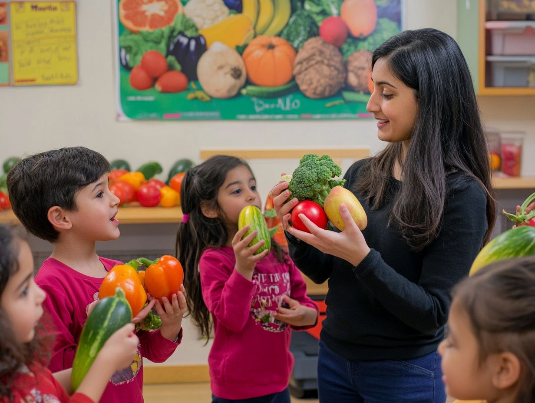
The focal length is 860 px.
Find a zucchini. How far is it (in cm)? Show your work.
Position in the image: (99, 331)
Endpoints: (71, 381), (123, 291)
Size in pixels = sqrt((123 - 71)^2 + (381 - 291)^2) = 104 px
Real size: about 17.6 cm
Depth = focal length * real size / size in pixels = 860 * 17.6 / 104 = 145.5 cm
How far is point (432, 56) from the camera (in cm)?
179.0
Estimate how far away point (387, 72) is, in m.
1.813
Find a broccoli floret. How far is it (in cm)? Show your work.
Position in the image: (315, 178)
Endpoints: (292, 196), (335, 163)
Size in pixels = sqrt((335 - 292)^2 + (196 - 163)^2) = 54 px
Real size: about 11.5 cm
Depth = focal length * real size / size in pixels = 860 * 11.5 / 54 = 183.1 cm
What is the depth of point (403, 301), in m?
1.695
